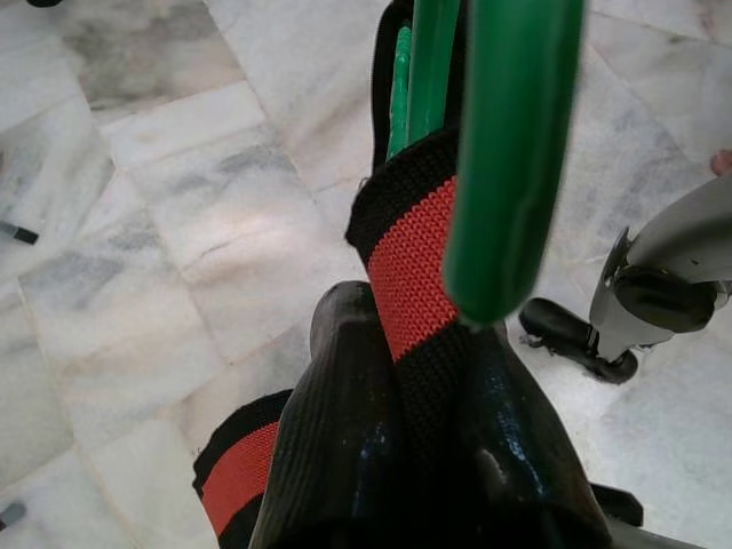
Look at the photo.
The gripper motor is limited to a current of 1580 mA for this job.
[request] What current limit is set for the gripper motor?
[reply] The gripper motor's current limit is 1580 mA.
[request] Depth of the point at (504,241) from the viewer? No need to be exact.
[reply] ~7 centimeters
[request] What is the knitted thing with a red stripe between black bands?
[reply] It looks like a piece of knitted fabric, such as a strap or the edge of a pouch.
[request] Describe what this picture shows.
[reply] Seen from above, a dark gripper is at a black and red knitted fabric item with green objects by it, over a pale marble floor with a grey wheeled base on the right.
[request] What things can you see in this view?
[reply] I can see dark gripper fingers, black and red knitted fabric, green objects, a marble floor and part of a grey chair base with a black caster.
